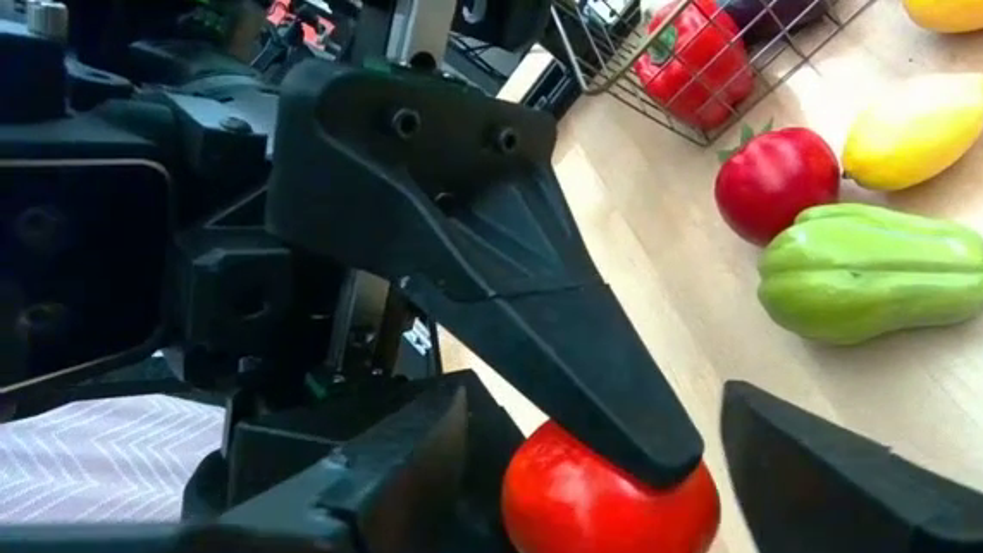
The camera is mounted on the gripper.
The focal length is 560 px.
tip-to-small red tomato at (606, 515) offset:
0.3 cm left, then 0.2 cm down, then 2.8 cm back
